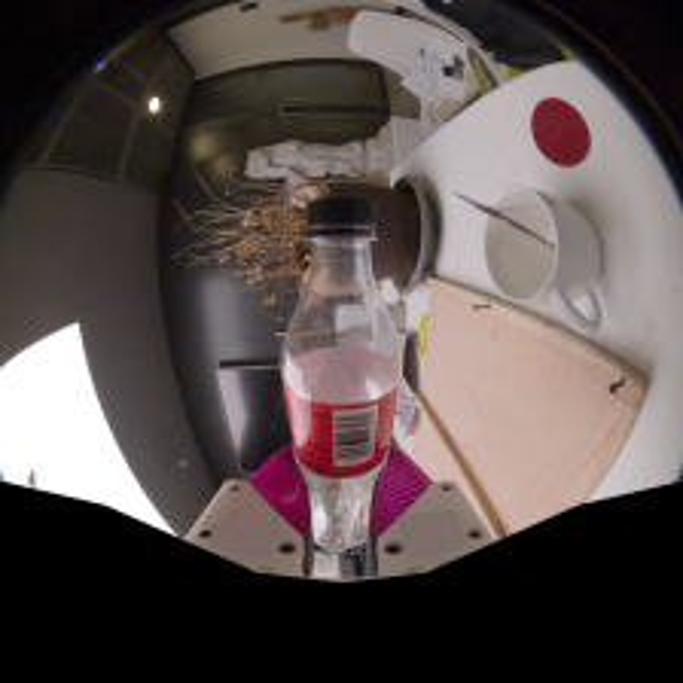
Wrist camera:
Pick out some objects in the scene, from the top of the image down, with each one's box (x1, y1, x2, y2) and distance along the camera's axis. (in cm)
dark plant pot: [329, 183, 421, 281]; 47.8 cm
light wooden board: [412, 281, 646, 534]; 23.7 cm
thin brown stick: [418, 393, 506, 537]; 33.2 cm

